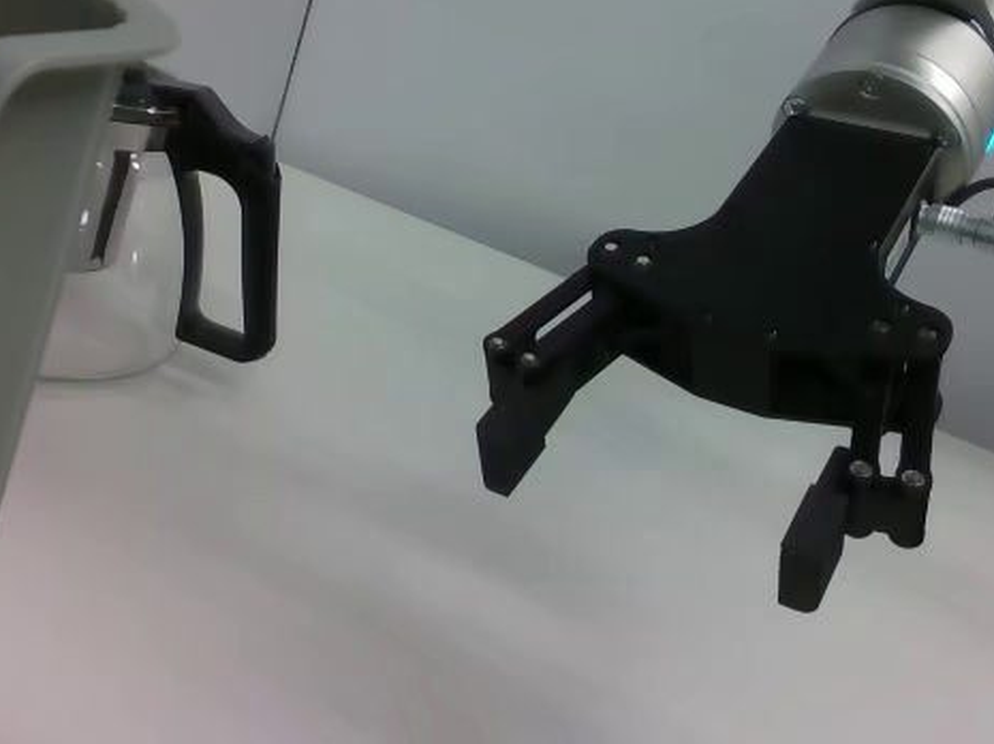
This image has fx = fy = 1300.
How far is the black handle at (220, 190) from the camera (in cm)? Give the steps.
True size ≈ 11.1 cm
Endpoints: (210, 90), (239, 362)
Size in the image = √((239 - 210)² + (362 - 90)²) = 274 px
Depth = focal length × true size / size in the image = 1300 × 11.1 / 274 = 52.7 cm
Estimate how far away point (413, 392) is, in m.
0.60
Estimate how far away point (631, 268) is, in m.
0.34
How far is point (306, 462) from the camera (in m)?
0.51
